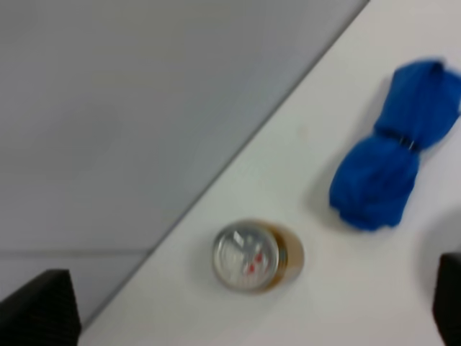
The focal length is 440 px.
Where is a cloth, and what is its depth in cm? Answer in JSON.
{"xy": [392, 174], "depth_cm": 35.3}
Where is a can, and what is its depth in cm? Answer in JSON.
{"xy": [256, 255], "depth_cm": 36.4}
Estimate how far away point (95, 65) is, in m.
0.25
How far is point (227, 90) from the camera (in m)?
0.36
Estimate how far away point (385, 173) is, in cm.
35.4
